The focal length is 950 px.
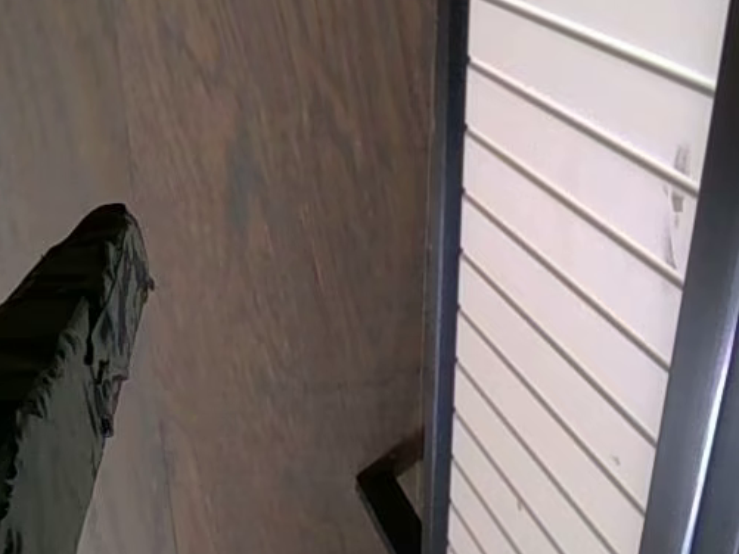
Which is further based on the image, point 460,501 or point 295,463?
point 295,463

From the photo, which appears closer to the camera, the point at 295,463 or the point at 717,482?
the point at 717,482

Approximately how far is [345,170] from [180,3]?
0.332 feet

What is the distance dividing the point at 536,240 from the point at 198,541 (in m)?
0.299

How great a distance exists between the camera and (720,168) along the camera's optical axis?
0.168 meters

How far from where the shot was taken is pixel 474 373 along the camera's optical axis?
0.329 m

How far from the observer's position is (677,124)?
0.643ft

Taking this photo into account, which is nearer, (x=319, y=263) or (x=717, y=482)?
(x=717, y=482)

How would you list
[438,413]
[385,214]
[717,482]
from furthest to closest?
1. [385,214]
2. [438,413]
3. [717,482]

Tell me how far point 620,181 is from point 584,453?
8.1 cm

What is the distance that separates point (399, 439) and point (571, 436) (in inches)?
9.89

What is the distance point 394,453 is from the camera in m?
0.509

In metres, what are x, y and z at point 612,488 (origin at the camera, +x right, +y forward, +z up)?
(0.064, 0.246, -0.056)

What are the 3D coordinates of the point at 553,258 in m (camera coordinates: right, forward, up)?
(0.051, 0.259, 0.005)

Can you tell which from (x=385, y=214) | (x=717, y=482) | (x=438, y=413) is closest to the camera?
(x=717, y=482)

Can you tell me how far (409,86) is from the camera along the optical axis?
427 mm

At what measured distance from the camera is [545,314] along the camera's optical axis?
0.885ft

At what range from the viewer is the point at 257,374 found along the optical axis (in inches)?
18.14

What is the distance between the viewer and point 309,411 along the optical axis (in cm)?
48.1

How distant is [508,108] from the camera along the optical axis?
0.897ft

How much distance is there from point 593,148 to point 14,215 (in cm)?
25.8

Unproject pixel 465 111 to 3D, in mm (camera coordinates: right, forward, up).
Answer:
(32, 311, 54)
